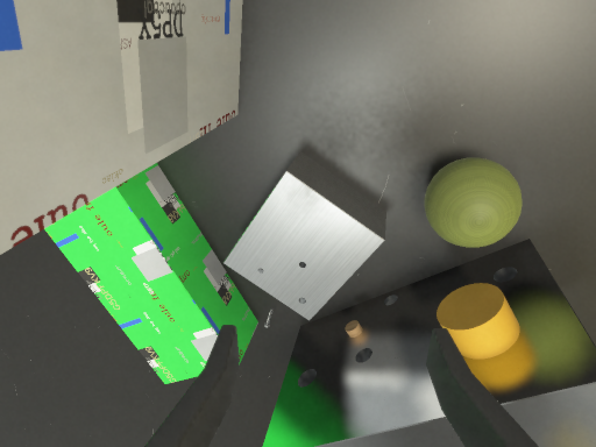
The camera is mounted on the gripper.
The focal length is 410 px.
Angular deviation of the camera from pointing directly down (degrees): 29
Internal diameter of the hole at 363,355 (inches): 0.5
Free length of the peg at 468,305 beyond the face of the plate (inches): 0.9
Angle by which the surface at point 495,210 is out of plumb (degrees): 68
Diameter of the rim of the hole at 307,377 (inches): 0.6
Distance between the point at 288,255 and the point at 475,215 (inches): 4.9
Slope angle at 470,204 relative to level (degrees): 23
